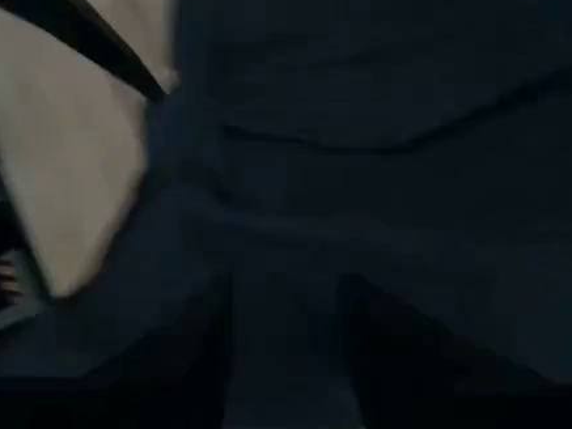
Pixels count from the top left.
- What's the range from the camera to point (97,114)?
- Approximately 33.9 cm.
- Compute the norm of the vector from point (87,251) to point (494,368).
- The distance is about 35.2 cm.
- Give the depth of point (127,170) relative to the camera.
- I'd estimate 33.2 cm.
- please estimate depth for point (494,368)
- Roughly 6.3 cm.
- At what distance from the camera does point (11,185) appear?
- Roughly 37.6 cm.
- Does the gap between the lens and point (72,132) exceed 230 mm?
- yes
